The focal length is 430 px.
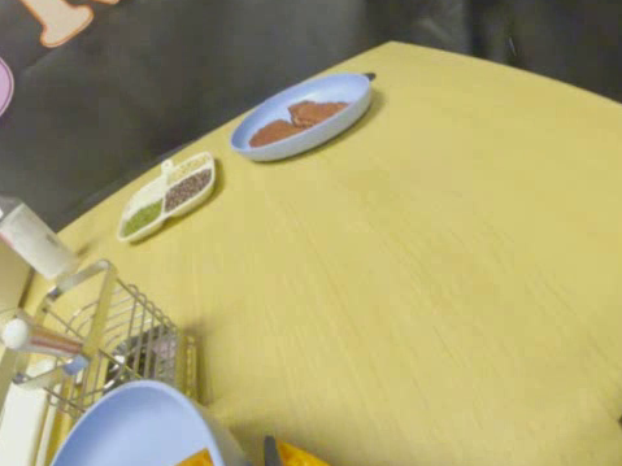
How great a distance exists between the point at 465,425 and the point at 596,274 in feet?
0.399

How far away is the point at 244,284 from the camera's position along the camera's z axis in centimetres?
34.8

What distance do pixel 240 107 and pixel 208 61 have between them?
12.8 centimetres

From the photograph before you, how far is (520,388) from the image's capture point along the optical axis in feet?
0.589

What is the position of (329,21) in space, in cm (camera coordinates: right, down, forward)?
(4.9, -47.2, 73.0)

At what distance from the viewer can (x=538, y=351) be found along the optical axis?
0.623 ft

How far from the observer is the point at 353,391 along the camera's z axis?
224 mm

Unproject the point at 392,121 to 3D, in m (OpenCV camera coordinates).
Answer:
(0.091, -0.140, 0.445)

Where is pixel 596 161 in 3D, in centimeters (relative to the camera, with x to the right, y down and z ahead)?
(21.5, -6.8, 26.3)

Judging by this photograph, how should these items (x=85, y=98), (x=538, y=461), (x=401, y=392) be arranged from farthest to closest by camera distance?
(x=85, y=98)
(x=401, y=392)
(x=538, y=461)

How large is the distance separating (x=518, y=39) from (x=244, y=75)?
618mm

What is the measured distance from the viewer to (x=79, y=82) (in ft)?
2.394

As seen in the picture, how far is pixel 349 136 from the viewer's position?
46.1cm

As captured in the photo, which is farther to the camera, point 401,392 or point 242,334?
point 242,334

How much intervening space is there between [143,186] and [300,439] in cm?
59.7

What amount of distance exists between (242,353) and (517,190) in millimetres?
240

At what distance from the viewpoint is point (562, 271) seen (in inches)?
8.53

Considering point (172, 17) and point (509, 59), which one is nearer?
point (172, 17)

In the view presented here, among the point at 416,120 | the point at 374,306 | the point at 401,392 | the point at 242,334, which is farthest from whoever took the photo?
the point at 416,120

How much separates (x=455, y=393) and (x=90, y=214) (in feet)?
2.499

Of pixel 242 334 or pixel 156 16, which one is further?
pixel 156 16

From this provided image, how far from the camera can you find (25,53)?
0.658 meters

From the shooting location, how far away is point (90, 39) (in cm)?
68.2
